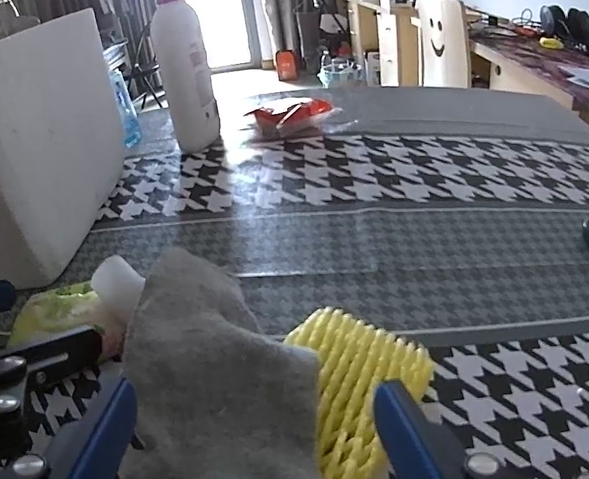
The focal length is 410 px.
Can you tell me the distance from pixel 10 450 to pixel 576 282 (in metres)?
0.281

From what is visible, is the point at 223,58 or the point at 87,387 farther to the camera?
the point at 223,58

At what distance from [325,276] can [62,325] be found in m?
0.139

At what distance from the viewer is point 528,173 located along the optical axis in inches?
11.82

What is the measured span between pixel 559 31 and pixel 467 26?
1.128ft

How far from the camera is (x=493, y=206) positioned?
0.263 metres

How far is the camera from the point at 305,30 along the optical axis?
114.20 inches

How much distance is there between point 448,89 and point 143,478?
53.2 centimetres

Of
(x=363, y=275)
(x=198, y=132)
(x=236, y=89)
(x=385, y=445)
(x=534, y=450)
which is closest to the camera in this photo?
(x=385, y=445)

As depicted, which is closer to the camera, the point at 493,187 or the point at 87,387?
the point at 87,387

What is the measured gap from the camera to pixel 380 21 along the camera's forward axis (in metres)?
1.760

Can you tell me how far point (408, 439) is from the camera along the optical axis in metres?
0.085

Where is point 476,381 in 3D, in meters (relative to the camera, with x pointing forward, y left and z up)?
(0.157, -0.082, -0.060)

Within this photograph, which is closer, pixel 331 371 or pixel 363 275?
pixel 331 371

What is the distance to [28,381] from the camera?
0.118 metres

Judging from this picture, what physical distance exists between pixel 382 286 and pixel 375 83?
2.449 meters

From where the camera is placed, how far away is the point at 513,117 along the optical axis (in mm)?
404

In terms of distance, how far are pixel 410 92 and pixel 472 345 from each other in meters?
0.385

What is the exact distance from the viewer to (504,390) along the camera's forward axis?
0.496 feet

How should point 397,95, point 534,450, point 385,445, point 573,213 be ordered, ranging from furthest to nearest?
point 397,95, point 573,213, point 534,450, point 385,445

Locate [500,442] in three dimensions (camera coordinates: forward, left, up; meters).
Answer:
(0.132, -0.085, -0.078)

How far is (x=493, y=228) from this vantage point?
24.2 cm

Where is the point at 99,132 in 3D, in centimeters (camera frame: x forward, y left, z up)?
(29.5, 15.6, 9.1)
